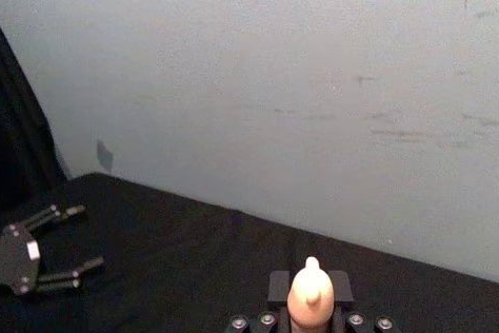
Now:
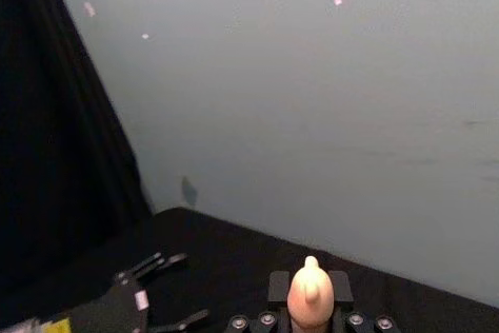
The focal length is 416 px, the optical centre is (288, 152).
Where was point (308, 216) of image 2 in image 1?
[220, 175]
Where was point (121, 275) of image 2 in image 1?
[12, 227]
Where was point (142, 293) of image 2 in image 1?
[34, 243]
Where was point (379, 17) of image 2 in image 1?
out of view
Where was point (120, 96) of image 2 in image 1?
[28, 55]
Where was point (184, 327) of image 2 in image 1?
[78, 274]
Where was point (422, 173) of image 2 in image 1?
[320, 128]
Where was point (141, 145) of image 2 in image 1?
[53, 109]
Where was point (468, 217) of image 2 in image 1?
[360, 169]
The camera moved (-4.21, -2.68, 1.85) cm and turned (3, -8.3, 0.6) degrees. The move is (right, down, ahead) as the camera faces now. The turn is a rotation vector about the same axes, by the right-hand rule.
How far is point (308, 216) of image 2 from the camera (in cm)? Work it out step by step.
Same point in image 1: (220, 175)
Lens distortion: small
Without the rotation = (220, 175) rotated by (-3, 8.3, -0.6) degrees = (281, 197)
Disparity in x = 281 - 308 = -27 px
Pixels from centre = 281 - 288 = -7 px
Depth = (focal length * move right - pixels from centre * move ahead) / disparity = (416 * (-4.21) - (-7) * 1.85) / (-27) = (-1751.36 - (-12.95)) / (-27) = -1738.41 / (-27) = 64.4 cm
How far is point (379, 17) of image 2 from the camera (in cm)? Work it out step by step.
Same point in image 1: out of view, so can't triangulate
Depth: about 42.0 cm
